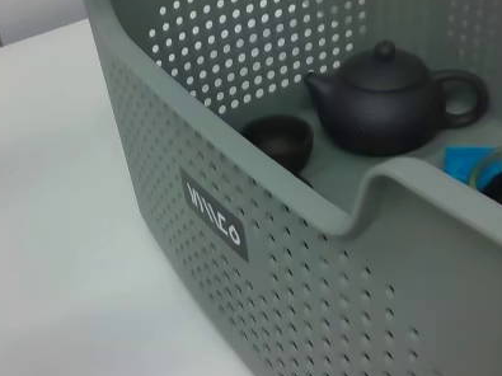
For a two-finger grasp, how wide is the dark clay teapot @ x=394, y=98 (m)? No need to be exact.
0.09
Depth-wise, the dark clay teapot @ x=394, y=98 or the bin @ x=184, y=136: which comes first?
bin
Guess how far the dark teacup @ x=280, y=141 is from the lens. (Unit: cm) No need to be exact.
51
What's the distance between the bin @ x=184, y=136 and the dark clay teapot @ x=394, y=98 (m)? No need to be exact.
0.21
